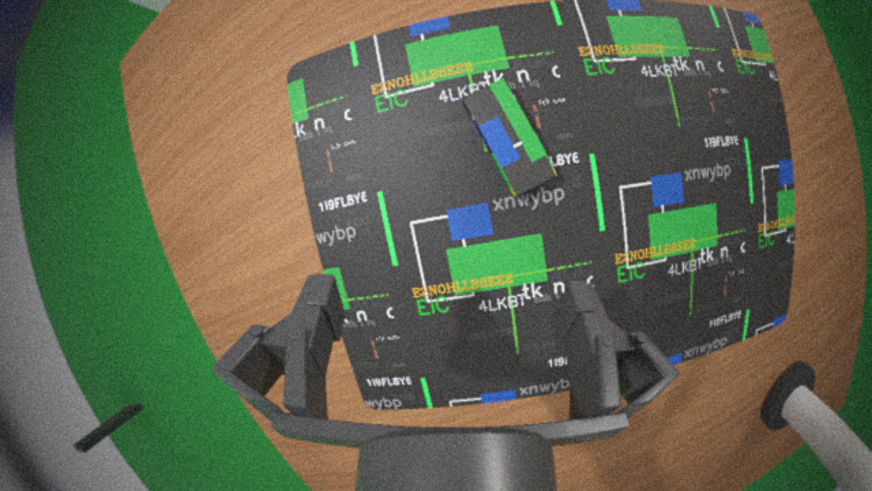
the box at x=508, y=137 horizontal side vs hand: right
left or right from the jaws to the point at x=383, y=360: left
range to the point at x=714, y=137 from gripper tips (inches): 10
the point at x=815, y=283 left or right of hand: right
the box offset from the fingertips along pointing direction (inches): 4
